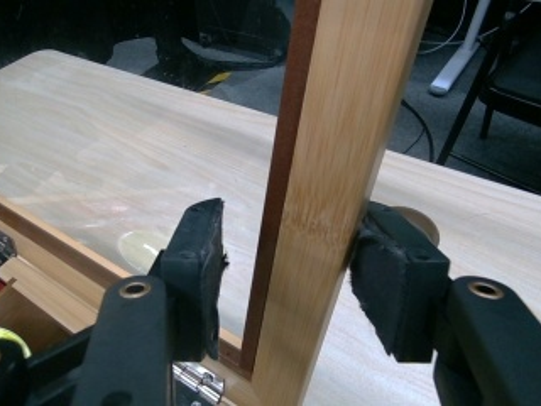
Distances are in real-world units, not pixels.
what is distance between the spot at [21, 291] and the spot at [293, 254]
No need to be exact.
~157 mm
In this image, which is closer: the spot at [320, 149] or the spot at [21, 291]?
The spot at [320, 149] is in front.
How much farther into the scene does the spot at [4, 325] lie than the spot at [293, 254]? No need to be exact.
It's 90 mm deeper.
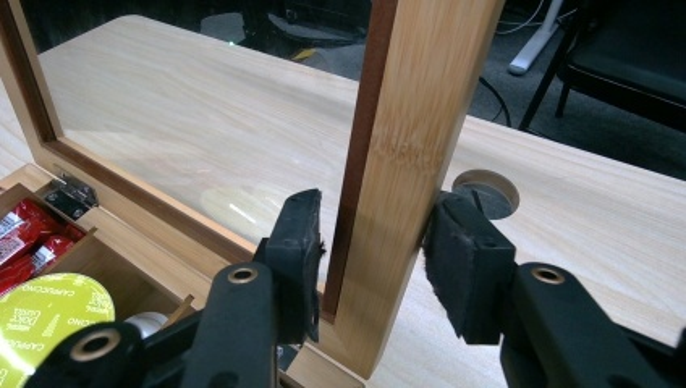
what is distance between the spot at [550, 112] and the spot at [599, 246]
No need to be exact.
~1238 mm
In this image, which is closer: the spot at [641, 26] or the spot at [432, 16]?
The spot at [432, 16] is in front.
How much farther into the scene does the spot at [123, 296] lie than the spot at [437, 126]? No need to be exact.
It's 127 mm deeper.
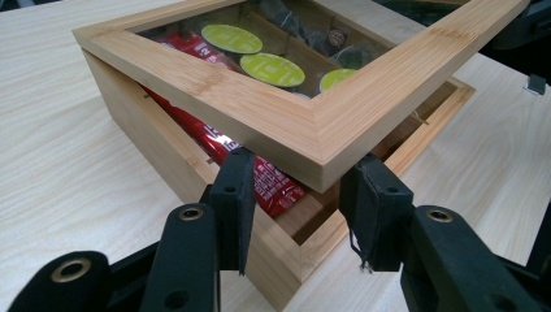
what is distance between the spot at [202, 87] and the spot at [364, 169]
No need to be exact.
~73 mm
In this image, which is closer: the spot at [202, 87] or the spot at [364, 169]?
The spot at [364, 169] is in front.
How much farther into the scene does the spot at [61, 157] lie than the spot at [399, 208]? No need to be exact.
It's 164 mm deeper.
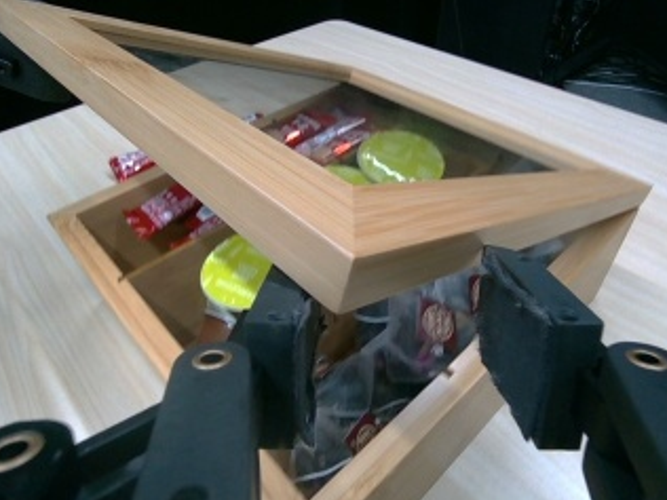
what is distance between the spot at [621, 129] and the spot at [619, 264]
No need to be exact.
~195 mm
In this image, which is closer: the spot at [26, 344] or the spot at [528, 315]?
The spot at [528, 315] is in front.
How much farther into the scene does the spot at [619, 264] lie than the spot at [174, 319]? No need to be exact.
It's 49 mm deeper.
